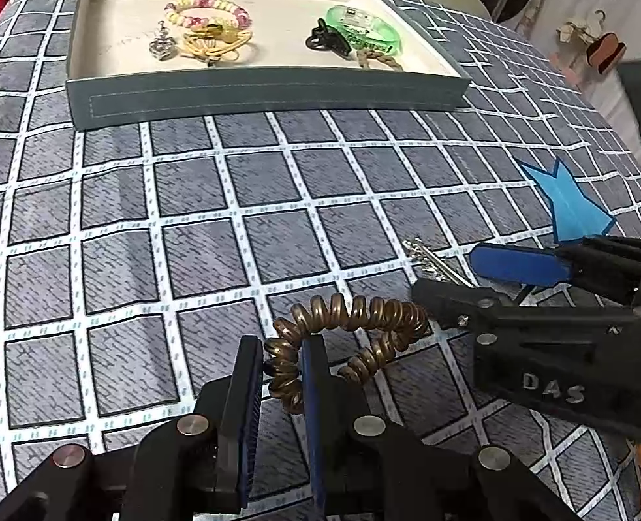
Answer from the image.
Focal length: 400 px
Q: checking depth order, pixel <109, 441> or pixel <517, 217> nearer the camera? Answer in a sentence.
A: Comparing pixel <109, 441> with pixel <517, 217>, the nearer to the camera is pixel <109, 441>.
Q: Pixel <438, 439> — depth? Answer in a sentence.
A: Seen from the camera, pixel <438, 439> lies at a depth of 6.2 inches.
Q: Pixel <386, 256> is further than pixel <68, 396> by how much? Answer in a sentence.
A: The distance from the camera to pixel <386, 256> minus the distance to pixel <68, 396> comes out to 3.1 inches.
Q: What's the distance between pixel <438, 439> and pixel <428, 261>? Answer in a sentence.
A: The actual distance between pixel <438, 439> and pixel <428, 261> is close to 3.7 inches.
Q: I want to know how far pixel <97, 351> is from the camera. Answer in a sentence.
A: The estimated depth of pixel <97, 351> from the camera is 5.4 inches.
